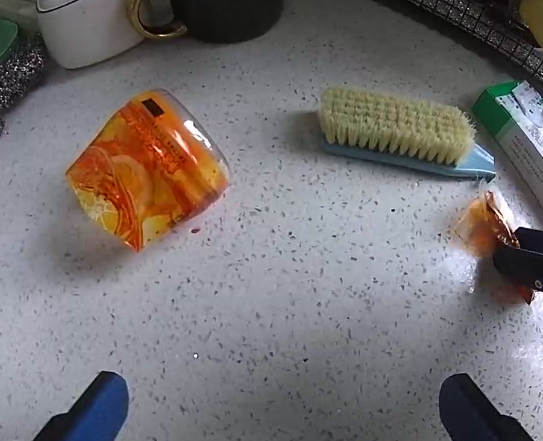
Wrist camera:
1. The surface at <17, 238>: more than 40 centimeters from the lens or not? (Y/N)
N
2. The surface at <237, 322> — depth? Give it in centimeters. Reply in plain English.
In this image, the depth of the surface at <237, 322> is roughly 16.3 centimeters.
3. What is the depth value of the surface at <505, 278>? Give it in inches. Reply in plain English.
Looking through the camera, the surface at <505, 278> is about 6.8 inches away.
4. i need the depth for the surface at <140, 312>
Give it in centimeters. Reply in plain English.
The surface at <140, 312> has a depth from the camera of 16.4 centimeters.
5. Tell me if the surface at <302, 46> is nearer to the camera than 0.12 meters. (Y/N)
N
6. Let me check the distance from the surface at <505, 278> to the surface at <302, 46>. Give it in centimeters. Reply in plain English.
The segment joining the surface at <505, 278> and the surface at <302, 46> has a length of 20.3 centimeters.
